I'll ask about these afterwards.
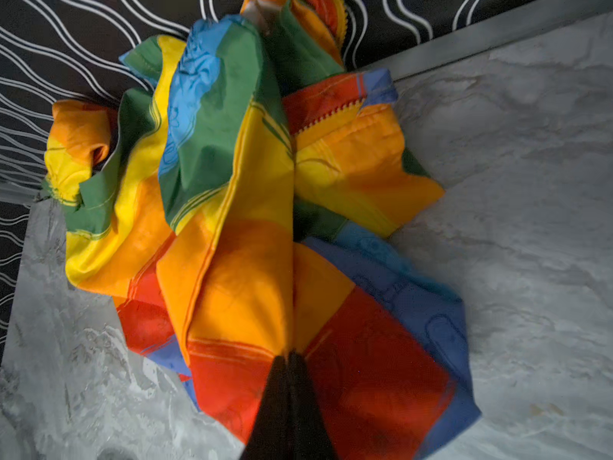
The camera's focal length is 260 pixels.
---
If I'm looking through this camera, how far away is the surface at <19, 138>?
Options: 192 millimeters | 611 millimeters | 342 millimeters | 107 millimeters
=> 342 millimeters
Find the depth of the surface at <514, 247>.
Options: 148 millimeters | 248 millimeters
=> 148 millimeters
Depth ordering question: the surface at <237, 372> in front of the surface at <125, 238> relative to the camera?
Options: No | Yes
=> Yes
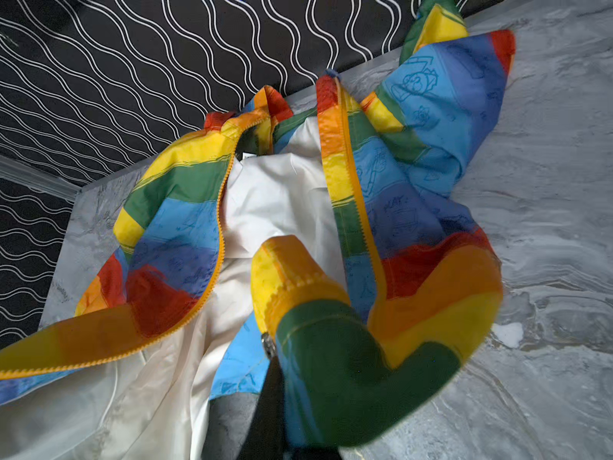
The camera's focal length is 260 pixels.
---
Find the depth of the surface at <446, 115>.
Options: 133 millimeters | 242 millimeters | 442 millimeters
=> 242 millimeters
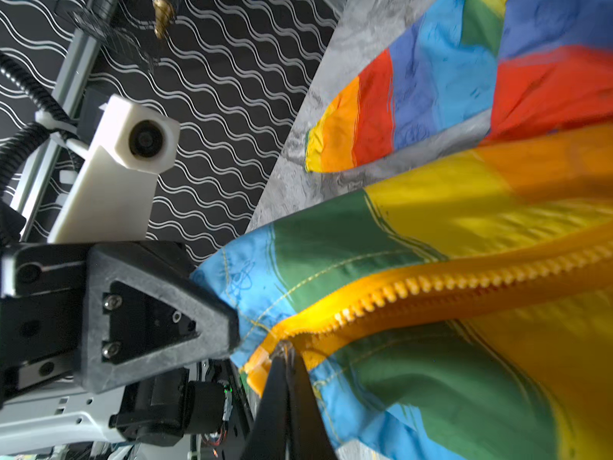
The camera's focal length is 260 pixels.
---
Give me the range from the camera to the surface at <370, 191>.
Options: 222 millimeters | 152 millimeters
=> 152 millimeters
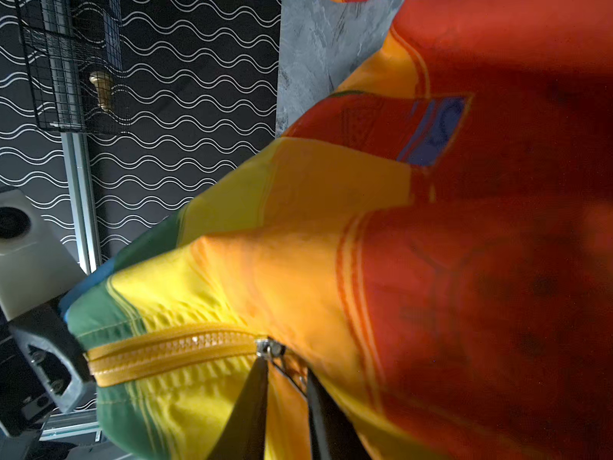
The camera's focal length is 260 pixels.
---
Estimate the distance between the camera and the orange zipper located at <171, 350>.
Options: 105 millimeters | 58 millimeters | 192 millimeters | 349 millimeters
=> 105 millimeters
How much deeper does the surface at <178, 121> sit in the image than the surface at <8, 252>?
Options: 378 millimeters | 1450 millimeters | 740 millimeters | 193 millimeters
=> 378 millimeters
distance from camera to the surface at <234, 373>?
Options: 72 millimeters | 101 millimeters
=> 101 millimeters
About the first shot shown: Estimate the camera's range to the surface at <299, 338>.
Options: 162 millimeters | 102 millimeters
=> 102 millimeters
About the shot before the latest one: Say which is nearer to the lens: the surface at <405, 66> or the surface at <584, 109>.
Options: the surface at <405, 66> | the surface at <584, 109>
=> the surface at <584, 109>
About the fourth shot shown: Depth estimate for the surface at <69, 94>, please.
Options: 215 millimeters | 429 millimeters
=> 429 millimeters
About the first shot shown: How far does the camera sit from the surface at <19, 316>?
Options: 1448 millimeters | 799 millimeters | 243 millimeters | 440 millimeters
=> 440 millimeters
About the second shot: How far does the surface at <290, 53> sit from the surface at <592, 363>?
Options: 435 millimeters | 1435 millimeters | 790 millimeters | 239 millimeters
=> 435 millimeters
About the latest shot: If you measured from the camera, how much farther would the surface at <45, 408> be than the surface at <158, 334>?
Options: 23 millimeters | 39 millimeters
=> 39 millimeters
